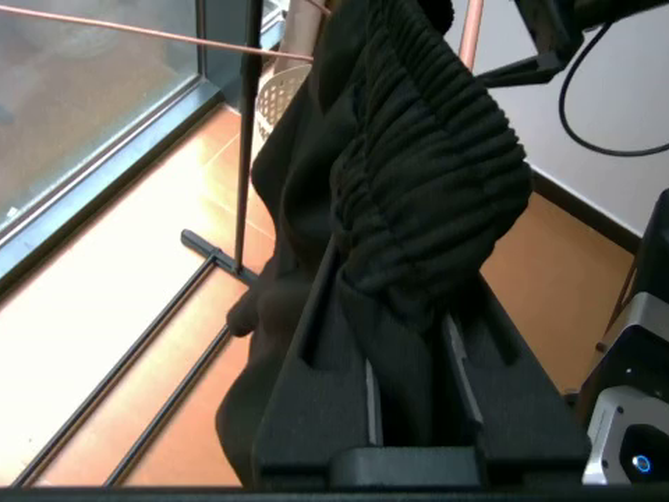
Prompt: Give me the range from the camera to the surface at (176, 412). (in metres)
Response: 1.171 m

Prompt: In terms of depth, which comes first from the camera: the surface at (138, 466) or the surface at (528, 297)?
Response: the surface at (138, 466)

Prompt: Given 0.6 m, is the surface at (123, 438) nearer the camera than that? True or false?
Response: false

